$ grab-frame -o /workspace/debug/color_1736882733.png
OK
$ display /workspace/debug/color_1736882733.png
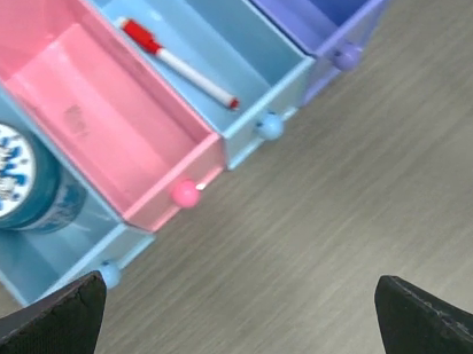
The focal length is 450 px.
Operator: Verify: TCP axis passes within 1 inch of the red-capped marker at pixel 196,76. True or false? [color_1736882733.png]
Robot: false
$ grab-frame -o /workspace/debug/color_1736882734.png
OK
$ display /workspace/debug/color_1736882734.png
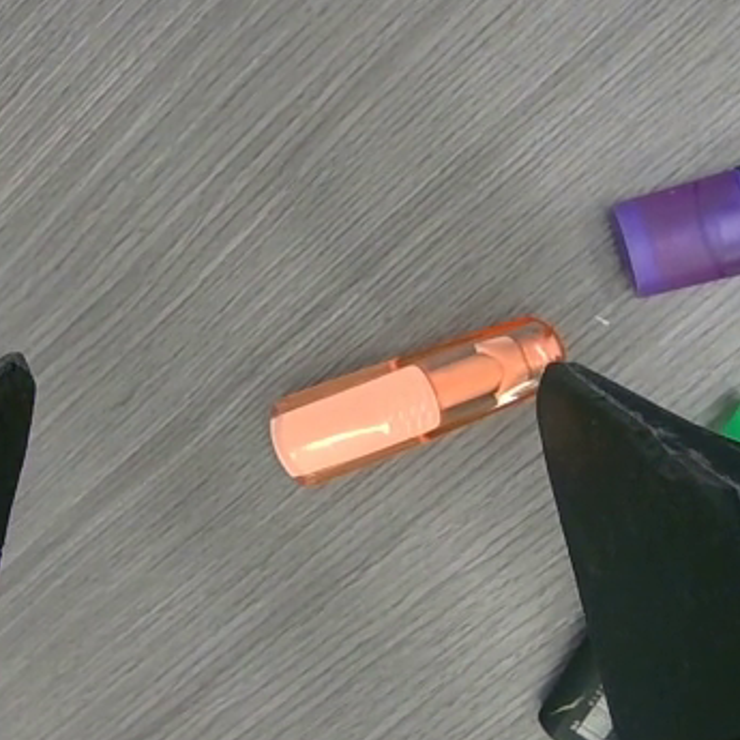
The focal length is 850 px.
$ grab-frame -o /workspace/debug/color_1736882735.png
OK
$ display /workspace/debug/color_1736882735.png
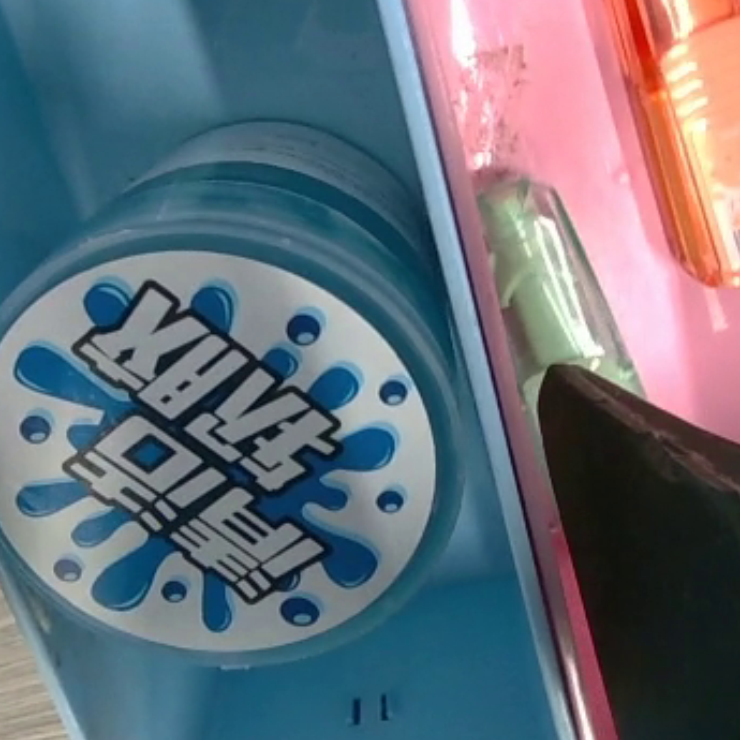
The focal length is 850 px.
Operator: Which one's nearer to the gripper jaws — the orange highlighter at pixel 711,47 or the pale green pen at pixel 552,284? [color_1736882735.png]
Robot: the pale green pen
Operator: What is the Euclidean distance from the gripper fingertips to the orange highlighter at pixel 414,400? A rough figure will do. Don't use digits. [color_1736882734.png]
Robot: three inches
